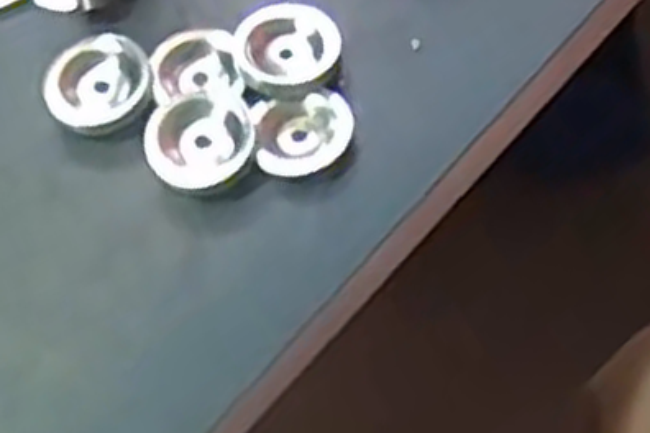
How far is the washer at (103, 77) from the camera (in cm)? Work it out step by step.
Edges: (42, 83), (152, 83)
Physical span ≈ 3.7 cm
Apparent span = 152 - 42 = 110 px
Focal length ≈ 1180 px
Distance from the camera = focal length · physical span / apparent span = 1180 · 3.7 / 110 = 39.7 cm
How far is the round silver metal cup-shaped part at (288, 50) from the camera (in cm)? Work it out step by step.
Edges: (233, 50), (342, 50)
Physical span ≈ 3.7 cm
Apparent span = 342 - 233 = 109 px
Distance from the camera = focal length · physical span / apparent span = 1180 · 3.7 / 109 = 40.1 cm
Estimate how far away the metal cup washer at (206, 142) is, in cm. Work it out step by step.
Edges: (142, 142), (255, 142)
Physical span ≈ 3.7 cm
Apparent span = 255 - 142 = 113 px
Distance from the camera = focal length · physical span / apparent span = 1180 · 3.7 / 113 = 38.6 cm
